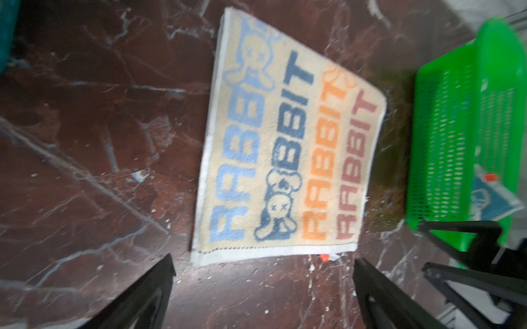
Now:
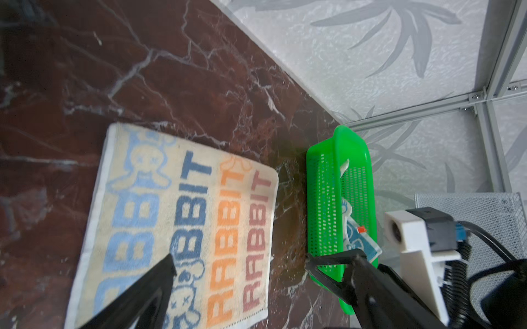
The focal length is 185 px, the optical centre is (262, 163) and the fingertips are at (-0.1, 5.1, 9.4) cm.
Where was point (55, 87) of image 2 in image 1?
[155, 10]
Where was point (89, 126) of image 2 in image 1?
[189, 51]
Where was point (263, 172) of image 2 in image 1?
[368, 93]
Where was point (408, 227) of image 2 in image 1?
out of view
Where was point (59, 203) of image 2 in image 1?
[179, 130]
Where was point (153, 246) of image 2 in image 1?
[259, 146]
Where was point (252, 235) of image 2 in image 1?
[348, 164]
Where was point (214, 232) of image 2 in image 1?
[312, 149]
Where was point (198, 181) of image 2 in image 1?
[300, 90]
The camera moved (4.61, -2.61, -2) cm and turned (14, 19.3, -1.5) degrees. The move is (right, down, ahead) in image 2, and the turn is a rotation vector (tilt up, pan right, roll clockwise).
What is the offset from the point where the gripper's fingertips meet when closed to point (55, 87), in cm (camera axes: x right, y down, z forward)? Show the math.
Match in image 1: (155, 10)
Lens distortion: small
Corrected for the turn = (155, 10) rotated by (-14, -19.3, 1.5) degrees = (85, 42)
Parallax in y = 42 - 87 = -45 px
Pixels from centre = 42 - 163 = -121 px
Depth = (focal length * move down - pixels from centre * move ahead) / parallax = (185 * (-2.61) - (-121) * (-2)) / (-45) = (-482.85 - 242) / (-45) = -724.85 / (-45) = 16.1 cm
Right of the camera: about -18.1 cm
Down from the camera: about -6.2 cm
Offset = (right, down, depth) - fingertips = (-18.1, -6.2, 16.1) - (-0.1, 5.1, 9.4) = (-18.0, -11.3, 6.7) cm
Is that point where the fingertips would close? no
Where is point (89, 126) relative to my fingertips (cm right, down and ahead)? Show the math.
Match in image 1: (189, 51)
Lens distortion: small, but non-square pixels can throw off triangulation
Depth by eye: about 18.5 cm
Right of the camera: about -17.3 cm
Down from the camera: about -3.5 cm
Offset = (right, down, depth) - fingertips = (-17.3, -3.5, 18.5) - (-0.1, 5.1, 9.4) = (-17.2, -8.6, 9.1) cm
Is that point where the fingertips would close? no
